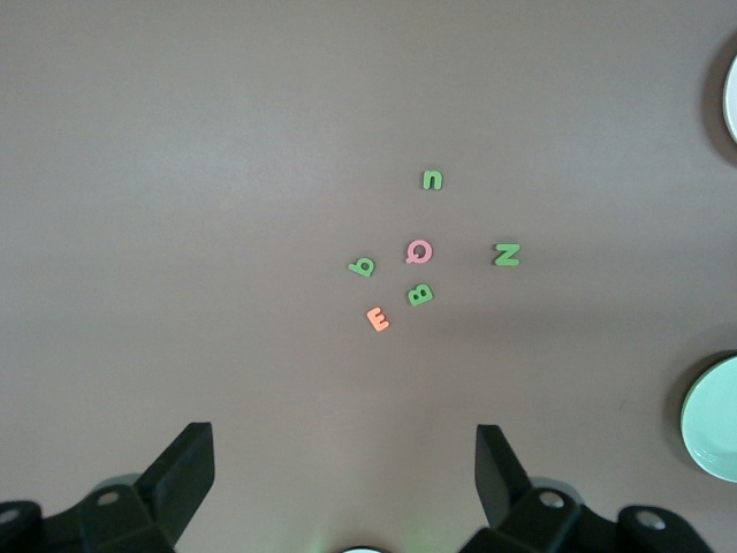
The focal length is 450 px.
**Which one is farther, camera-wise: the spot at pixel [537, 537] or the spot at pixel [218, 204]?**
the spot at pixel [218, 204]

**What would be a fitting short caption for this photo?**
Colorful letters scattered on a gray surface

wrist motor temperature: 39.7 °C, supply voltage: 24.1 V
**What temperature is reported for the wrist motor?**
39.7 °C

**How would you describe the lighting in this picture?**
The lighting is soft and fairly even, with gentle shadows around the round dishes.

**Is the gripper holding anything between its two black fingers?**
No, there is nothing held between the fingers.

